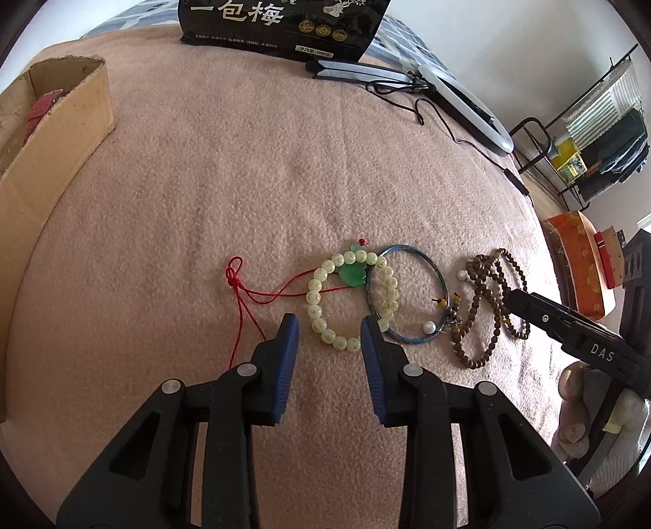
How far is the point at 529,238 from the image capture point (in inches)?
11.36

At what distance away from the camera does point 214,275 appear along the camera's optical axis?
0.126 metres

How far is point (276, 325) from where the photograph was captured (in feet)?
0.423

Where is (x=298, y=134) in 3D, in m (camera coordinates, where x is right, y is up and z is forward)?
(-0.022, 0.104, 0.185)

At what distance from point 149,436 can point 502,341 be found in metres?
0.260

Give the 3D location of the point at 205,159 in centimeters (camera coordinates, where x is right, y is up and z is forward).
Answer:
(-8.1, 7.0, 14.7)

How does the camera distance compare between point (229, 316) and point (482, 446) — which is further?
point (229, 316)

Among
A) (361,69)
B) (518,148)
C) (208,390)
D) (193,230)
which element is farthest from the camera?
(518,148)

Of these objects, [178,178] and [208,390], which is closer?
[208,390]

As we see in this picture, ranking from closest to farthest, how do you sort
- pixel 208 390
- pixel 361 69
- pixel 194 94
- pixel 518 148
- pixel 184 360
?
pixel 208 390
pixel 184 360
pixel 194 94
pixel 361 69
pixel 518 148

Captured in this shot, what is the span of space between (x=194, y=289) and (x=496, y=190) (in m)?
0.377

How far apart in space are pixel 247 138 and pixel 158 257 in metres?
0.107

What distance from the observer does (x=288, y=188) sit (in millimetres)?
162

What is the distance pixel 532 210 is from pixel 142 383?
0.564 meters

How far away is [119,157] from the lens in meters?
0.122

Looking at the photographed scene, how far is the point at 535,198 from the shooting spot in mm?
1308

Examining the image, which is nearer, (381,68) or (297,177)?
(297,177)

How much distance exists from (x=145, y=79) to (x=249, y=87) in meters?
0.114

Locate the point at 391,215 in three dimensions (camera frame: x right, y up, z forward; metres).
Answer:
(0.051, 0.038, 0.188)

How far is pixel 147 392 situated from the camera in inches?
3.57

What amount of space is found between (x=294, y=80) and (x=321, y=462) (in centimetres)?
32.0

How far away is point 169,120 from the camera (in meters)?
0.147

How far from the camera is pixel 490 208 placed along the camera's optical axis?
0.860 feet
